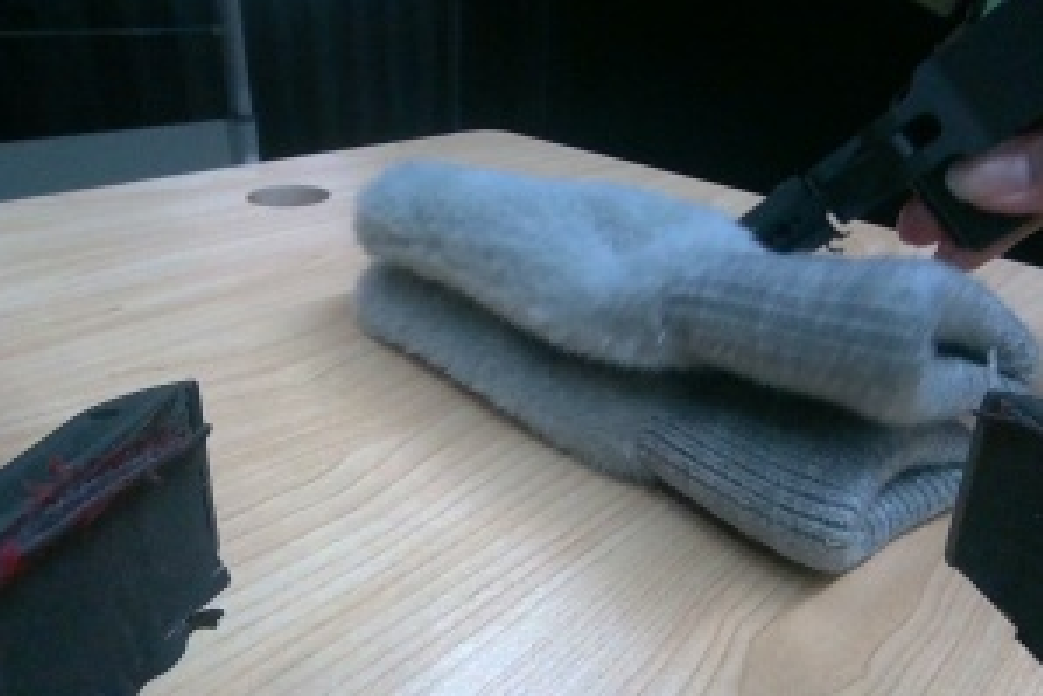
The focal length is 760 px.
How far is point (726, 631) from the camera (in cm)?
17.5
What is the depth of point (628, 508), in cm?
21.4
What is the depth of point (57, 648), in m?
0.062
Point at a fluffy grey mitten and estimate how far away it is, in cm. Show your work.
Pixel: (610, 267)
Edges: (359, 211), (1029, 375)
Apparent size = √((1029 - 359)² + (375 - 211)²) = 690 px
Physical size ≈ 21.5 cm
Distance from the camera = focal length · physical size / apparent size = 760 · 21.5 / 690 = 23.7 cm
